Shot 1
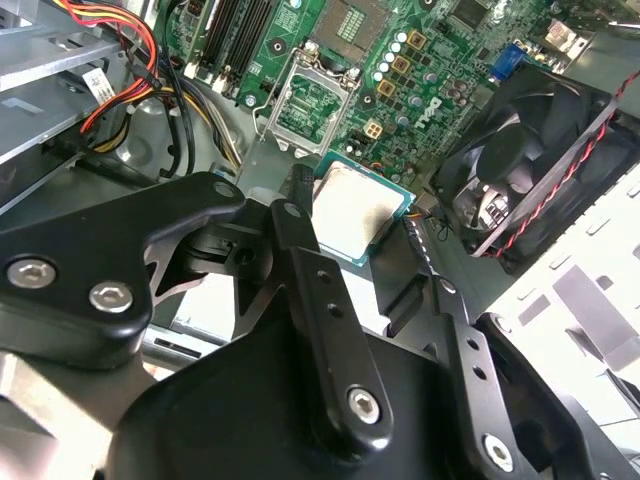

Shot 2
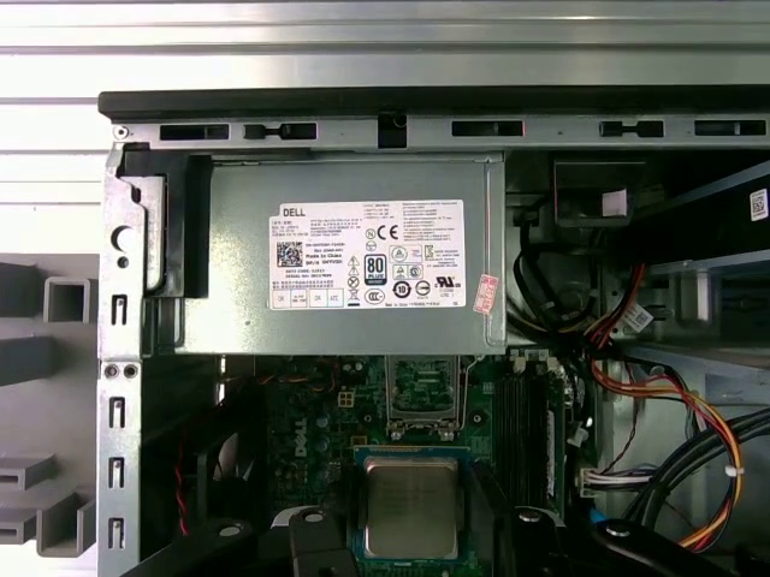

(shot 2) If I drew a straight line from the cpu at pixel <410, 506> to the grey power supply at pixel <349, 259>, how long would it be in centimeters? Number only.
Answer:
9.3
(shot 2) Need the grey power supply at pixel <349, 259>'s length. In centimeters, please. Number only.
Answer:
11.7
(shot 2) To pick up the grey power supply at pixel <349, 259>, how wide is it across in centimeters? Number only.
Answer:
7.8
